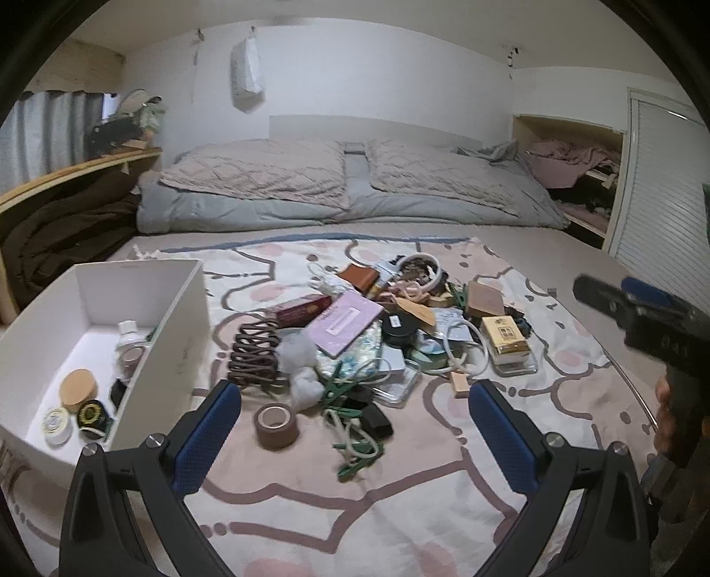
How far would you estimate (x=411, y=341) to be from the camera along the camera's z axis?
0.346 m

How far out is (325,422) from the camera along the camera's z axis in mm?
256

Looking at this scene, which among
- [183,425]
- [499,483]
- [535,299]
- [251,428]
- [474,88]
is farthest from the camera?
[474,88]

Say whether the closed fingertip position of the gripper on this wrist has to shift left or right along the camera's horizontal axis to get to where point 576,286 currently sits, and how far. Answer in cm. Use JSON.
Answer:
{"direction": "right", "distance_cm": 14.9}

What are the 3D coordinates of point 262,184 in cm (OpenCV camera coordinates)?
(-30.4, -40.4, 82.2)

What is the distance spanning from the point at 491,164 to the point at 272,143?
1.112 metres

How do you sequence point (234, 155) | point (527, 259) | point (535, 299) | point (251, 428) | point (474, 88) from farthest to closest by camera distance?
point (474, 88) > point (234, 155) > point (527, 259) > point (535, 299) > point (251, 428)

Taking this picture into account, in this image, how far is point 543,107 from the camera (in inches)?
35.76

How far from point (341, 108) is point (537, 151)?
1103 mm

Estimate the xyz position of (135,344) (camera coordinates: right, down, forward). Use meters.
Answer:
(-0.287, 0.052, 0.274)

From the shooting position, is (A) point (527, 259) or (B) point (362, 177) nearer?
(A) point (527, 259)

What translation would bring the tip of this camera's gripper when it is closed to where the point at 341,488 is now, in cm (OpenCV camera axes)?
(-0.9, 12.2, 6.5)

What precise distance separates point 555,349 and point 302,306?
409mm

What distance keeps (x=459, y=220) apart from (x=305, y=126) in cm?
81.5

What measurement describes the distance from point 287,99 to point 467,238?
1005 mm

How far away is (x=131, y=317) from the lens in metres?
0.335

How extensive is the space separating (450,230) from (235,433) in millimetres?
907

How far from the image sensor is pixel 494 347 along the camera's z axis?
32.4 centimetres

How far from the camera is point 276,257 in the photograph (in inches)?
22.51

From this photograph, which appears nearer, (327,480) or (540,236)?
(327,480)

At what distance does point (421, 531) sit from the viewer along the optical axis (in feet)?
0.516

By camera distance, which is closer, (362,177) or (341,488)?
(341,488)

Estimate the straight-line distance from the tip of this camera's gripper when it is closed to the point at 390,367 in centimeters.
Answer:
17.5

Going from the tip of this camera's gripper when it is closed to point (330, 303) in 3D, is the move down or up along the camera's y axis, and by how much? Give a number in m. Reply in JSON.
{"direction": "up", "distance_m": 0.037}

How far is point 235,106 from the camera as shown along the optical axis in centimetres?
92.5

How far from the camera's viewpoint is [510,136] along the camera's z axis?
123.4cm

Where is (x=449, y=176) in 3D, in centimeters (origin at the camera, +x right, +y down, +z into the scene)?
(39.5, -52.3, 97.4)
